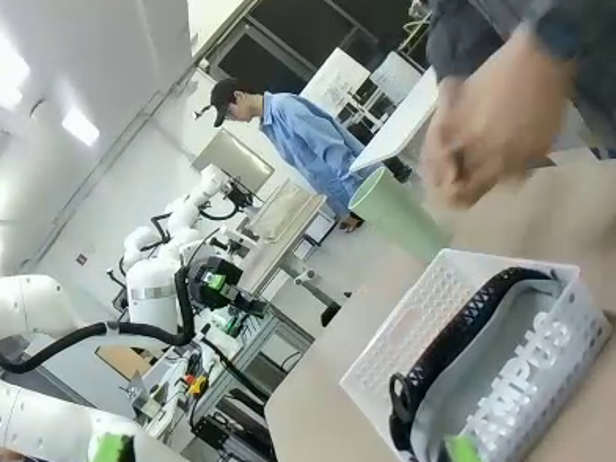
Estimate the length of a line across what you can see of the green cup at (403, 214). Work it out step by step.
Actual span ≈ 7.3 cm
Edge pixels: (385, 236), (415, 202)
Span in pixels = √((415 - 385)² + (236 - 202)²) = 45 px
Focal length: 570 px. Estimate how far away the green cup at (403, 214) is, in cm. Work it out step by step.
Distance from the camera = focal length × actual span / span in pixels = 570 × 7.3 / 45 = 92.5 cm
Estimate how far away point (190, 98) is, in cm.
550.0
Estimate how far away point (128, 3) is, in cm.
340.7
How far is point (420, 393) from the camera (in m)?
0.433
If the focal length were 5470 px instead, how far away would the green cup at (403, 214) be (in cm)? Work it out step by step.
Distance from the camera = focal length × actual span / span in pixels = 5470 × 7.3 / 45 = 887.4 cm
